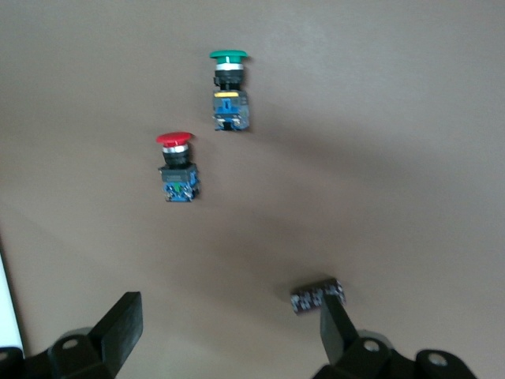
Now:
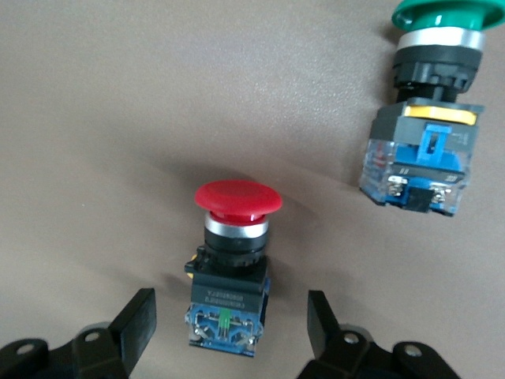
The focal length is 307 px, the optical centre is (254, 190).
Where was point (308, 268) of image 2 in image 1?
[214, 166]
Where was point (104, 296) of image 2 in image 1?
[134, 194]
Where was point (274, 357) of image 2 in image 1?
[210, 211]
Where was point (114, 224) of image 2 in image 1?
[132, 160]
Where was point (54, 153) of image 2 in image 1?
[102, 133]
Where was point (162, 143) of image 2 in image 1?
[144, 121]
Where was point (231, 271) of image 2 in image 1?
[175, 167]
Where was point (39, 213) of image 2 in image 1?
[100, 161]
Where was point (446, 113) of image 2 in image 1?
[226, 93]
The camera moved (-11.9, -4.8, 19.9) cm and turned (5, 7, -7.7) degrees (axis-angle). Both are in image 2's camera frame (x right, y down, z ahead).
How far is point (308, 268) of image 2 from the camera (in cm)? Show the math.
Match in image 1: (214, 166)
Lens distortion: small
With the camera's turn undone = (214, 166) rotated by (-5, -7, 7.7) degrees = (177, 185)
Disparity in x = 177 - 308 = -131 px
Pixels from centre = 177 - 254 = -77 px
Depth = (focal length * move right - pixels from centre * move ahead) / disparity = (307 * (-11.9) - (-77) * 19.9) / (-131) = (-3653.3 - (-1532.3)) / (-131) = -2121 / (-131) = 16.2 cm
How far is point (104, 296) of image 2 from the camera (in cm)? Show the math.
Match in image 1: (134, 194)
Lens distortion: small
With the camera's turn undone = (134, 194) rotated by (-5, -7, 7.7) degrees = (87, 202)
Disparity in y = 202 - 296 = -94 px
Pixels from centre = 202 - 190 = 12 px
Depth = (focal length * move down - pixels from centre * move ahead) / disparity = (307 * (-4.8) - 12 * 19.9) / (-94) = (-1473.6 - 238.8) / (-94) = -1712.4 / (-94) = 18.2 cm
